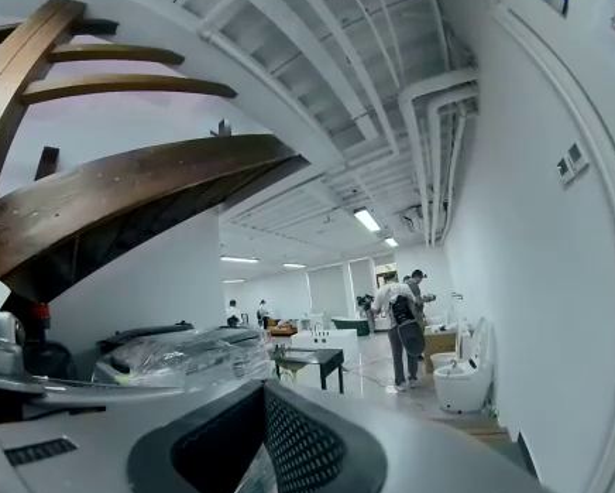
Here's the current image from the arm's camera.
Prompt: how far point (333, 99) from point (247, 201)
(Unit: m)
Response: 1.36

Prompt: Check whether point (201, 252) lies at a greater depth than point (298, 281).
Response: nope

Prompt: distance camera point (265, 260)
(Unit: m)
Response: 4.46

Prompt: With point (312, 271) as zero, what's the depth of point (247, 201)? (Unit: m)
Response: -2.74

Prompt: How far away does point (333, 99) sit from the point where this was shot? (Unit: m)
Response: 1.52

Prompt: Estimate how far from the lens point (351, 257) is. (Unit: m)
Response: 4.95

